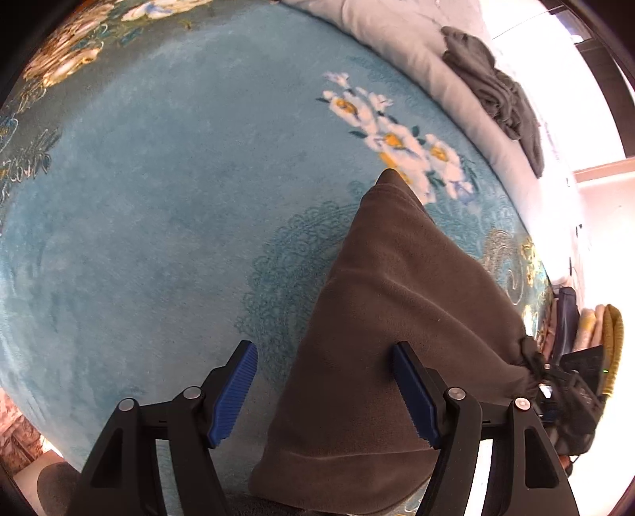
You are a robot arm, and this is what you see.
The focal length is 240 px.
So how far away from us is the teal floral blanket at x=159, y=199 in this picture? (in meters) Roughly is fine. Roughly 0.15 meters.
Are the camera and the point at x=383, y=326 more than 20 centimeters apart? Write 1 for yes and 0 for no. 0
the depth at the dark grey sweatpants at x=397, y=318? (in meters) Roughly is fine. Roughly 0.12 meters.
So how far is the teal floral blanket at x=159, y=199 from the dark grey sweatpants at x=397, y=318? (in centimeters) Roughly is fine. Roughly 18 centimeters.
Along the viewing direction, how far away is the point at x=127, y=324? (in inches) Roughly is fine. Roughly 5 inches.
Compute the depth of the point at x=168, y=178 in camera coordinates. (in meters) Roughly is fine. Roughly 0.15 meters.
